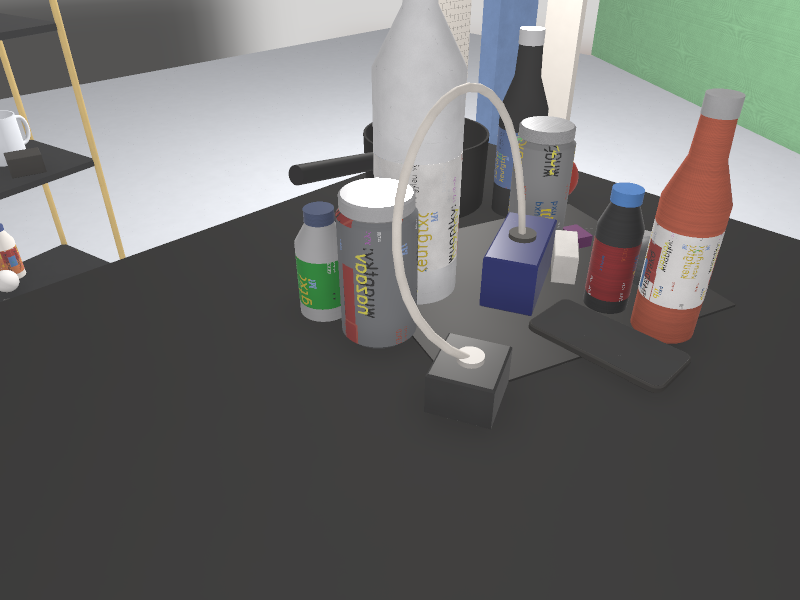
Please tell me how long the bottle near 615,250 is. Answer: 13.3 centimeters.
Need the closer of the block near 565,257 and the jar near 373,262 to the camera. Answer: The jar.
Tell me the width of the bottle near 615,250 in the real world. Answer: 4.4 centimeters.
